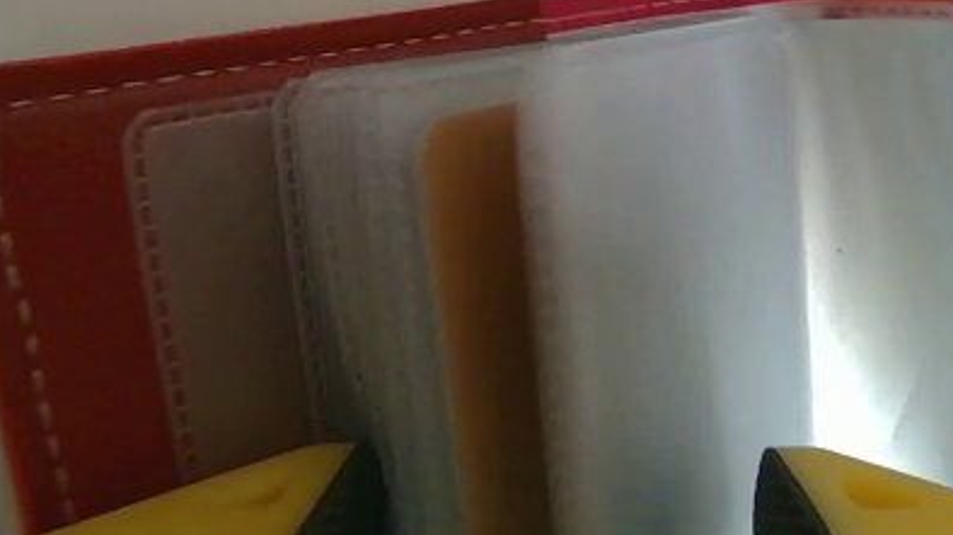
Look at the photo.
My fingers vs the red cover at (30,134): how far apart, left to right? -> 1.8 in left
